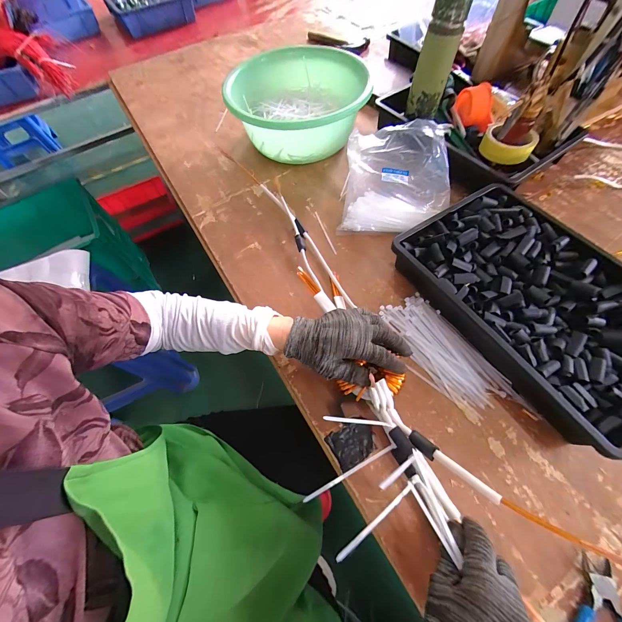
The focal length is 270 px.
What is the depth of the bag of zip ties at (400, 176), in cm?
53.8
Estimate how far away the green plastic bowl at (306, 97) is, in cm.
63.1
